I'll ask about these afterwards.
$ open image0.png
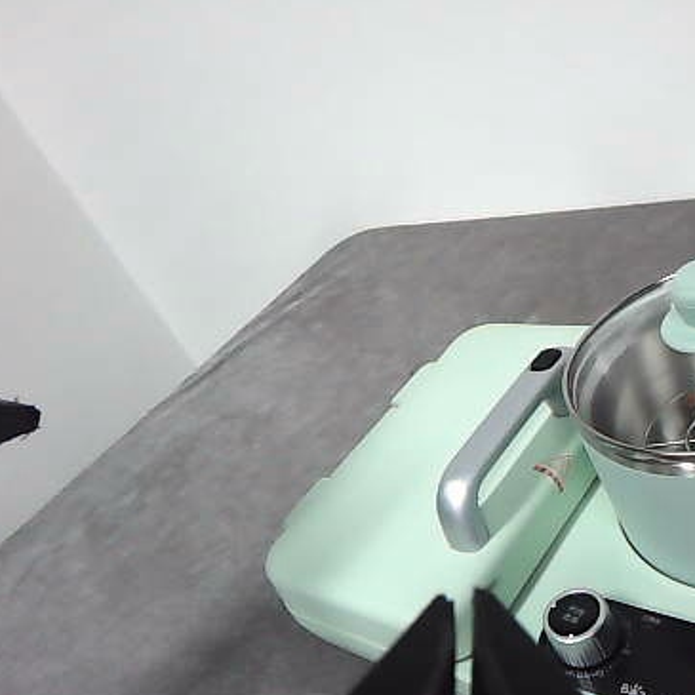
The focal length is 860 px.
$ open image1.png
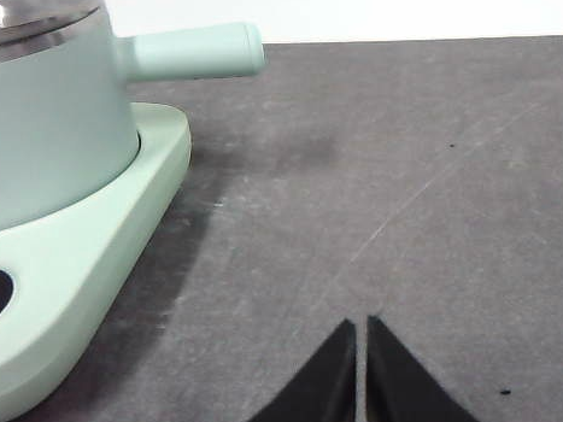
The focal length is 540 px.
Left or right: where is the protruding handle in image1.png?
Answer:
left
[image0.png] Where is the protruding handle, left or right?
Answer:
right
